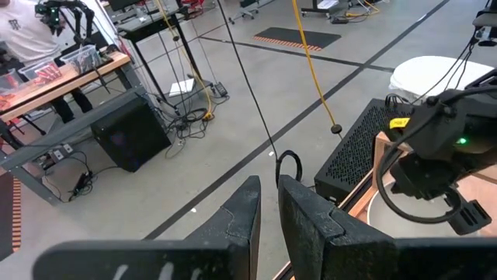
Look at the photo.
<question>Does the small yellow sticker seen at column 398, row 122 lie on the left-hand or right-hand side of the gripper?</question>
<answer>right</answer>
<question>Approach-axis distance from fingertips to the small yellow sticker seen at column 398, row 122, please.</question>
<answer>about 28.1 centimeters</answer>
